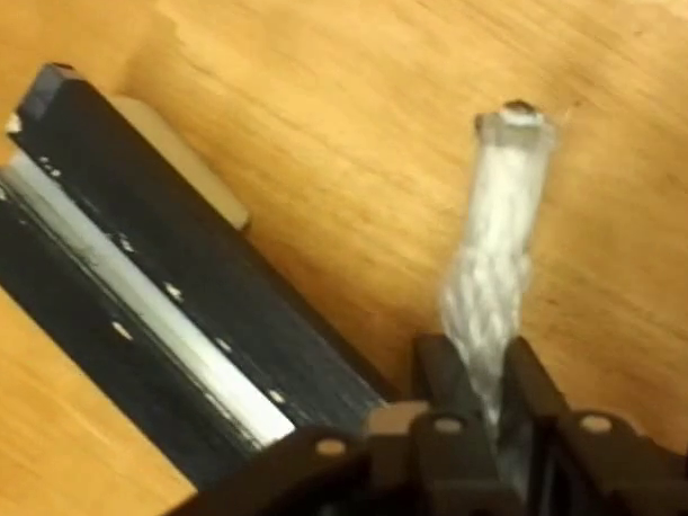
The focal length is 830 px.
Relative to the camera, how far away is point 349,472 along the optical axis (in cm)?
11.5

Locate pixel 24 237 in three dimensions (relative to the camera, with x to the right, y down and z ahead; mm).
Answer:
(-100, -6, 257)

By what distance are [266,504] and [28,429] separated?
10.71 inches

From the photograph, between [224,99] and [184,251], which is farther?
[224,99]

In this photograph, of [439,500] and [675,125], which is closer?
[439,500]

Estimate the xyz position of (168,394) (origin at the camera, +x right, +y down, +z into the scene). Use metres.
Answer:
(-0.054, 0.042, 0.251)

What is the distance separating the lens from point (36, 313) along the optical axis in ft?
0.857

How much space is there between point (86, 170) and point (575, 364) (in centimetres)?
16.7

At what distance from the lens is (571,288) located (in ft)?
0.884

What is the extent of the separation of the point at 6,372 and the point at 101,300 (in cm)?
11.7

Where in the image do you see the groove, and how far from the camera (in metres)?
(150, 301), 0.250 metres

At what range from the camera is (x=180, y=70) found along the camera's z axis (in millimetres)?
297

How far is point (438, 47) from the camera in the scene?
0.887ft

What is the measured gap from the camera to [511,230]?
0.523 ft

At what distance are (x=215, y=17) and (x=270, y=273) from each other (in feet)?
0.338

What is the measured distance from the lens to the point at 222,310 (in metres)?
0.240

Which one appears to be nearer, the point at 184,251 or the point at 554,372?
the point at 184,251

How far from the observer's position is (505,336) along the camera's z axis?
16.0 cm
